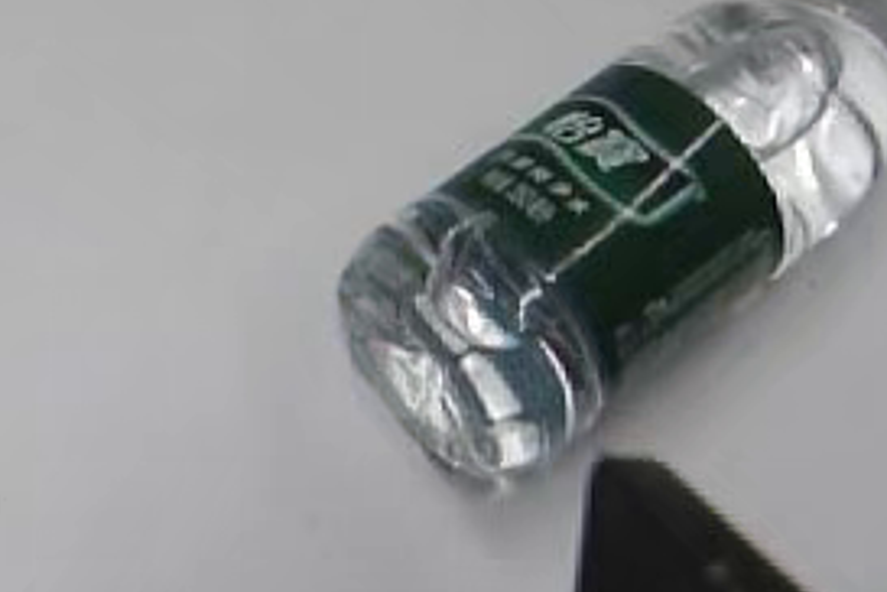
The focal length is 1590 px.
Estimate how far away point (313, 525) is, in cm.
34.5
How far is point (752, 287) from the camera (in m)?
0.343
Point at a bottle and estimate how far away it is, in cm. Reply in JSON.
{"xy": [670, 187], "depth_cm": 32.7}
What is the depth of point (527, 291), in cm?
31.6
